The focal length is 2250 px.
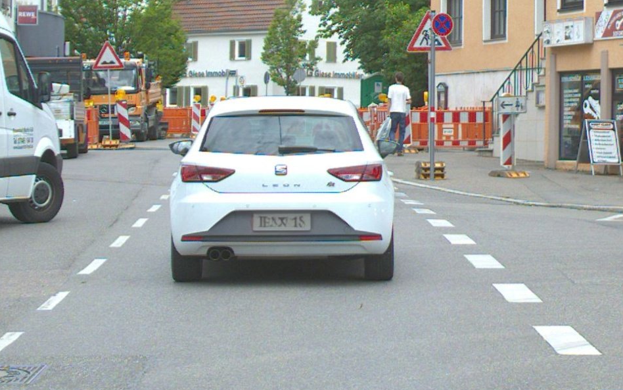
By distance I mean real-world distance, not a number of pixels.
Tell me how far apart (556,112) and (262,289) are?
107 feet

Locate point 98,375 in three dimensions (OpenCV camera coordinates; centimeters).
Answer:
(-113, 94, 1198)

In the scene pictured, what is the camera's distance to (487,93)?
186 feet

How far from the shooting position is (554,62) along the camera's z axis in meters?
52.8

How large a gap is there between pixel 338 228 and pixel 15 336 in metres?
3.09

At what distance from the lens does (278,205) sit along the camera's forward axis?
16446 mm

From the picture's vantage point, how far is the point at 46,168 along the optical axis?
2475 centimetres

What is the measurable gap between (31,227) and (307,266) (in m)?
8.65

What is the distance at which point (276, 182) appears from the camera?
16.5 m

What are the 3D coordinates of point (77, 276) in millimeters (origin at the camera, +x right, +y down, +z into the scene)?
(-1902, 661, 18459)

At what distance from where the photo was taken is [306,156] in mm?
16539

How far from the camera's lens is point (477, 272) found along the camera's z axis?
18.6m

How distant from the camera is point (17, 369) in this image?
40.5 ft

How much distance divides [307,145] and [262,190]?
47 cm

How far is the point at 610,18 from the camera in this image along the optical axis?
1700 inches

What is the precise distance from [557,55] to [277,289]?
3642 centimetres

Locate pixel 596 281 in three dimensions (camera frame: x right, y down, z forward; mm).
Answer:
(2237, 672, 17662)
